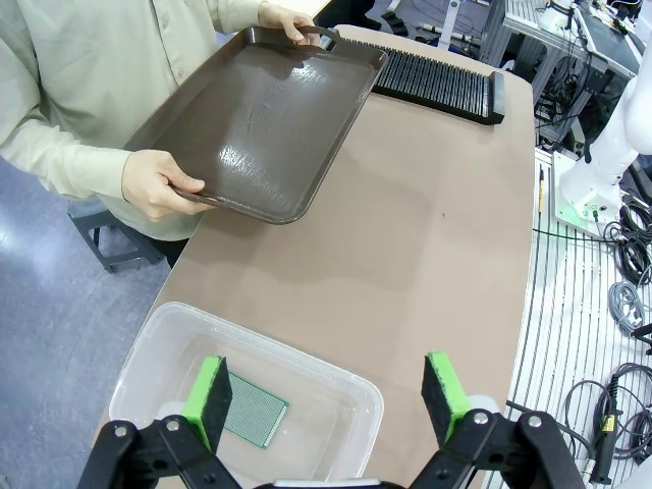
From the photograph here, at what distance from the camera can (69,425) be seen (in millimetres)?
1198

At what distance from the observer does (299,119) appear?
516 mm

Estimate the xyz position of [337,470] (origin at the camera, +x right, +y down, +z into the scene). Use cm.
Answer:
(1.5, 29.9, 43.6)

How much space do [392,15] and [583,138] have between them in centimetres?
171.7

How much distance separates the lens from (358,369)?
530 mm

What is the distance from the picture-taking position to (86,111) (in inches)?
17.33

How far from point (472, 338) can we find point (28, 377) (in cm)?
187.3

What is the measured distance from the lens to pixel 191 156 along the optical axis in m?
0.490

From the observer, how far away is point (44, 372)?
4.221 feet

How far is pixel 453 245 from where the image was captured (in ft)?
2.065

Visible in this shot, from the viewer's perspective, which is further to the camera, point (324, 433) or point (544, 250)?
point (544, 250)

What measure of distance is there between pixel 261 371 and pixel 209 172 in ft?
0.973

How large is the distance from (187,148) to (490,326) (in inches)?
21.81

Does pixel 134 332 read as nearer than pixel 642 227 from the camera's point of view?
No

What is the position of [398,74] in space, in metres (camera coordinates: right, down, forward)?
(0.175, -0.422, 0.812)

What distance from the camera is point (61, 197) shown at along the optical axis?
1710 millimetres

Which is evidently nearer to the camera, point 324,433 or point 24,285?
point 324,433
